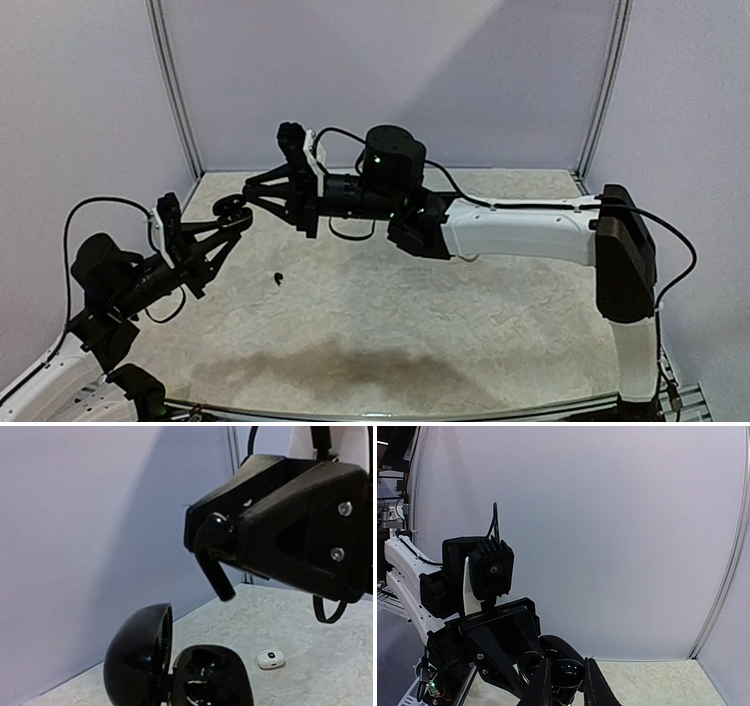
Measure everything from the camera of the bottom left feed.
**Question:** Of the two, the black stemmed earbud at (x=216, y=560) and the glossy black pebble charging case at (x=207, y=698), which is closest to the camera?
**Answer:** the glossy black pebble charging case

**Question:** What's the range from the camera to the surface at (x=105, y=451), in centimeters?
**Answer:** approx. 66.6 centimeters

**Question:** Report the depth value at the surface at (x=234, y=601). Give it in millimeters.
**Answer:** approx. 897 millimeters

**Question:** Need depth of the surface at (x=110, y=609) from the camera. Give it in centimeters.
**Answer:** approx. 71.1 centimeters

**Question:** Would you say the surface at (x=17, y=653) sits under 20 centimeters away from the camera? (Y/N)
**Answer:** N

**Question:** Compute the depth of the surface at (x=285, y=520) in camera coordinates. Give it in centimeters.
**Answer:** approx. 9.9 centimeters

